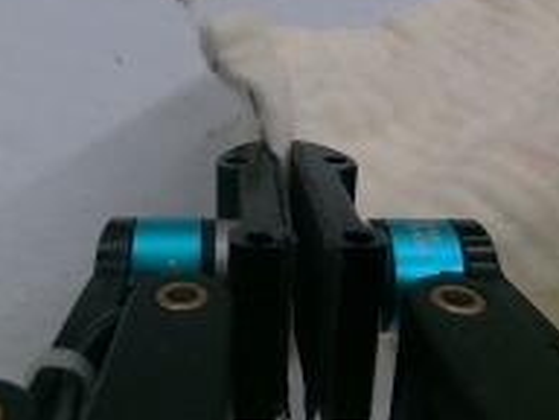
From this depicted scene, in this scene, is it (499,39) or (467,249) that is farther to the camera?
(499,39)

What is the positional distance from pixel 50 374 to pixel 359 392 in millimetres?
41

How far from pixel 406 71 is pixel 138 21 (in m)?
0.072

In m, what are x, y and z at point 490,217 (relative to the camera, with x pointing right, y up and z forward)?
(0.042, -0.001, 0.131)

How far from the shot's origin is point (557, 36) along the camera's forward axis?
177 mm

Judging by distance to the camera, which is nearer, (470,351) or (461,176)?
(470,351)

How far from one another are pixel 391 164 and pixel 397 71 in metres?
0.033

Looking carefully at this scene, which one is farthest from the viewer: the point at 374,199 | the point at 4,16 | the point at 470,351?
the point at 4,16

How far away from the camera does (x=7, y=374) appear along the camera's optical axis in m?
0.127

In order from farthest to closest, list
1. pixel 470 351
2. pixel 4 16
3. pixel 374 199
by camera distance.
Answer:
1. pixel 4 16
2. pixel 374 199
3. pixel 470 351

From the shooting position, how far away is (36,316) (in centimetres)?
13.2

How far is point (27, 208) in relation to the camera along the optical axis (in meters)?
0.141

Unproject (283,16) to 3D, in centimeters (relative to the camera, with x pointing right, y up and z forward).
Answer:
(0.1, 5.4, 17.4)

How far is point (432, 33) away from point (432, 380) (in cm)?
12.5

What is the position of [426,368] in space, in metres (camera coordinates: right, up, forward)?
(0.015, -0.017, 0.070)

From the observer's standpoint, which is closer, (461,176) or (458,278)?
(458,278)

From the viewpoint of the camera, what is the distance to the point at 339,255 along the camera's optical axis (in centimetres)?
8.0

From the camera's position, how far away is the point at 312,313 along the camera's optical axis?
0.288ft

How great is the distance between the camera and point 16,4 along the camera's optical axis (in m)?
0.161

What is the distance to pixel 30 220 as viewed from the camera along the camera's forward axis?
5.51 inches

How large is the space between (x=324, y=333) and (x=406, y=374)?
12 millimetres

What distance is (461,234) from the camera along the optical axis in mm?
87

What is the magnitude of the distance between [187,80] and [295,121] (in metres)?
0.035
